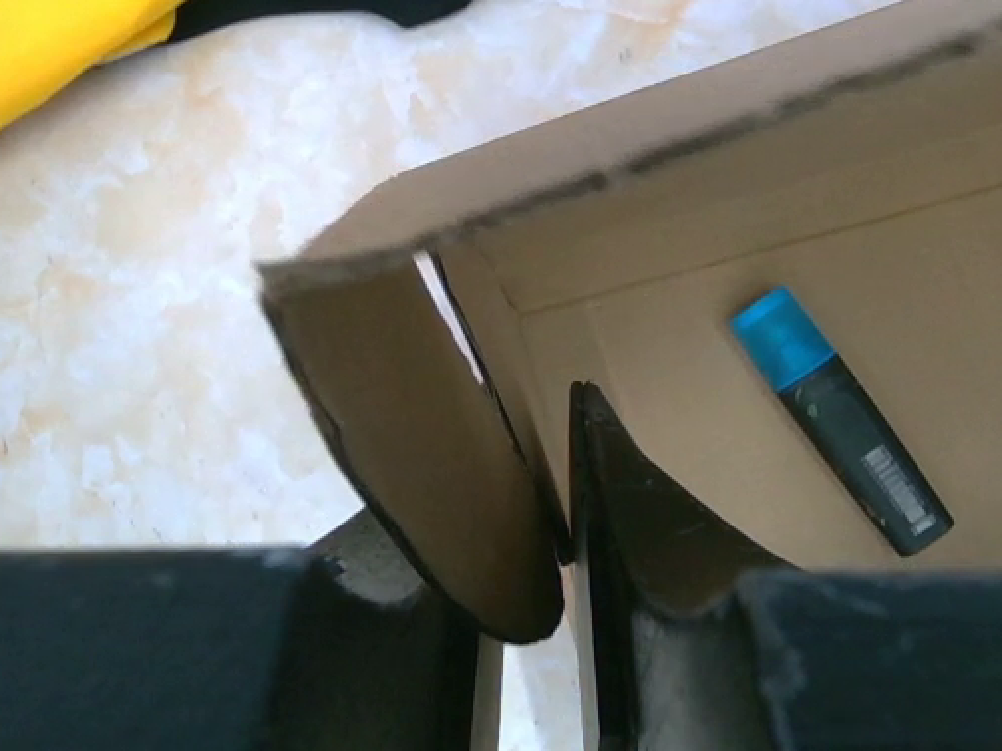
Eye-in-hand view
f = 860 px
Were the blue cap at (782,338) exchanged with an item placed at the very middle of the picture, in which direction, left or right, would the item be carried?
right

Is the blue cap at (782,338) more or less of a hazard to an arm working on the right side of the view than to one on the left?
more

